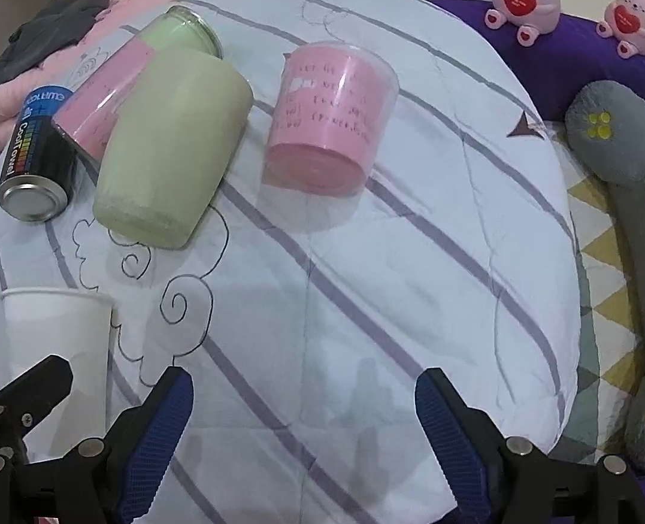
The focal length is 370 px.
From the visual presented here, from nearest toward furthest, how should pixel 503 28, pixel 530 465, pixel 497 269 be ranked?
pixel 530 465 → pixel 497 269 → pixel 503 28

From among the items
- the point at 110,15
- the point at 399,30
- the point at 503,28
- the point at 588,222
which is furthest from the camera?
the point at 110,15

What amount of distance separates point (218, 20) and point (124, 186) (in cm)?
24.7

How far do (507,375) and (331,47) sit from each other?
0.190 meters

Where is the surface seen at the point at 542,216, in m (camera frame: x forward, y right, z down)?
(0.187, 0.128, -0.028)

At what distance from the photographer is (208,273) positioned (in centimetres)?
20.1

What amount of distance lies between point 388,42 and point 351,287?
20.0cm

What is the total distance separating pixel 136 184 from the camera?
165mm

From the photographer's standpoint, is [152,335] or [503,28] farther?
[503,28]

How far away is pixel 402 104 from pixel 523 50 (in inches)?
16.00

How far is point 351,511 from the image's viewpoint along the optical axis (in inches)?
5.75

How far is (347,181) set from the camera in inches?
7.44

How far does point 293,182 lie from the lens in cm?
20.5

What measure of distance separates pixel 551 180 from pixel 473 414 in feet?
0.578

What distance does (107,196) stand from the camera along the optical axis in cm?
16.4

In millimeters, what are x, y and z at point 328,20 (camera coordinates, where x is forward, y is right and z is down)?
(273, 8, -211)

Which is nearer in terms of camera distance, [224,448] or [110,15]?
[224,448]

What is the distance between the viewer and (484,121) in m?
0.213

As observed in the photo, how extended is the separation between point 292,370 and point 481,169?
15.6 cm

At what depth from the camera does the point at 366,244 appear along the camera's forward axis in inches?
7.64

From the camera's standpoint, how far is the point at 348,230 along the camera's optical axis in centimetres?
19.8

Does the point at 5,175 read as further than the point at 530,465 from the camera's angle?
Yes

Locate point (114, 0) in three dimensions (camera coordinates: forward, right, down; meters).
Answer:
(0.752, -0.592, -0.781)
